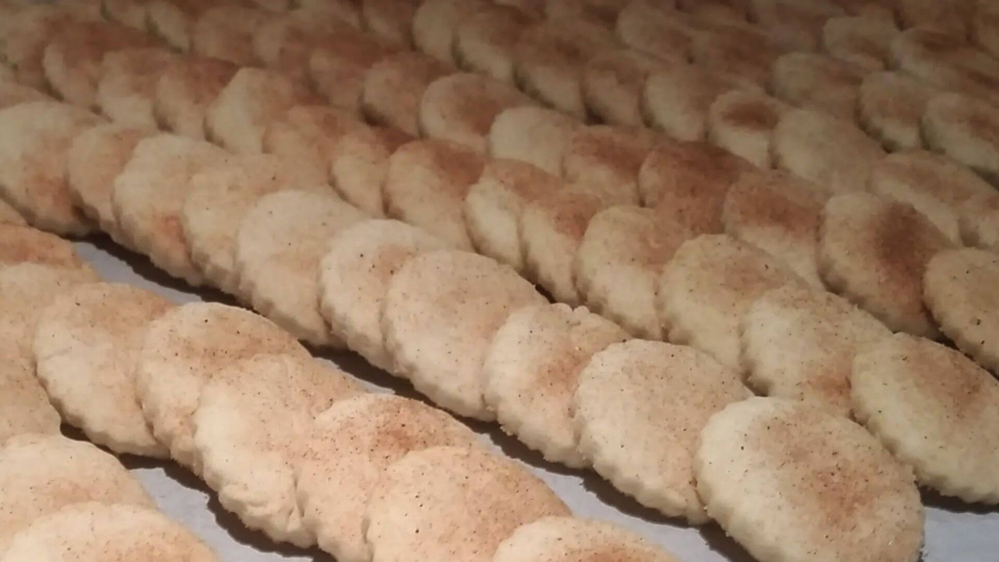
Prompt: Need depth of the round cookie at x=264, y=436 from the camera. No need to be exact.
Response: 40 centimetres

